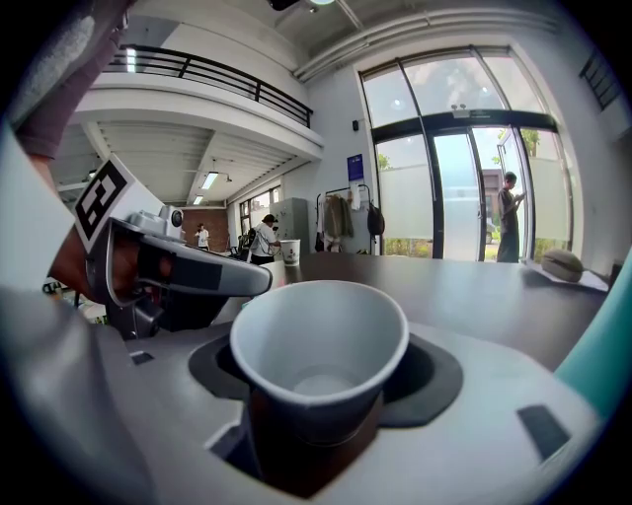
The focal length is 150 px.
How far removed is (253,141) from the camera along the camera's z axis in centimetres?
232.3

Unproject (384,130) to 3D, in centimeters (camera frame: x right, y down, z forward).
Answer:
(120.2, -209.5, 214.7)

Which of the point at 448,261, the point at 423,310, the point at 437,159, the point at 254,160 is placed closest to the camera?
the point at 423,310

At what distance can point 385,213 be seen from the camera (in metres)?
2.491

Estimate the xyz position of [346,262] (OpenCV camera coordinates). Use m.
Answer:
(0.100, 0.058, 0.520)

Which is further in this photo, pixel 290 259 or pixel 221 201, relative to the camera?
pixel 221 201

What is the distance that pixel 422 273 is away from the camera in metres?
0.335

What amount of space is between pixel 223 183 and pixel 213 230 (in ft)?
7.937

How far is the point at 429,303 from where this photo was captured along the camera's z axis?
201 millimetres

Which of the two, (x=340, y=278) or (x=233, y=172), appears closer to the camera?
(x=340, y=278)

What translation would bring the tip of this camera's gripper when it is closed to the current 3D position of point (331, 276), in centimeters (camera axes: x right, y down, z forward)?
(4.2, 2.4, 27.1)

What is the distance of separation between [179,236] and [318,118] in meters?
3.775

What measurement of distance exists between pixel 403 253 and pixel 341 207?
4.456 ft

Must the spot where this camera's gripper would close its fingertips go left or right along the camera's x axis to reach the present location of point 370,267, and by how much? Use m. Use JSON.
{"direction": "right", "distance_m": 0.168}

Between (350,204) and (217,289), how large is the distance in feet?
8.140

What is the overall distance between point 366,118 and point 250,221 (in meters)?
4.997

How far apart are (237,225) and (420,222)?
238.33 inches

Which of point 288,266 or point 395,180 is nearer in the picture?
point 288,266

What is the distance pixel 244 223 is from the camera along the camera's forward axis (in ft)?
18.312

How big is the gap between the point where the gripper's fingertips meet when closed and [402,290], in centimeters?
23.6

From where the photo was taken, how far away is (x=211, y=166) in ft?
9.413

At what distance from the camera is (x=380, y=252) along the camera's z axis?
8.521 ft

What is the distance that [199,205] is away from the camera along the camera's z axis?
509.5cm

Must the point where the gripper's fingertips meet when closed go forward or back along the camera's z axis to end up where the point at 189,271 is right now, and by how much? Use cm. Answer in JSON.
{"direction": "back", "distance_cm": 2.2}

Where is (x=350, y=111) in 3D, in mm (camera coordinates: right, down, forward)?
(611, -2565, 2219)

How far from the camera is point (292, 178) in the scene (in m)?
3.408

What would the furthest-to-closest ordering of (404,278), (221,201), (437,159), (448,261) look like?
(221,201), (437,159), (448,261), (404,278)
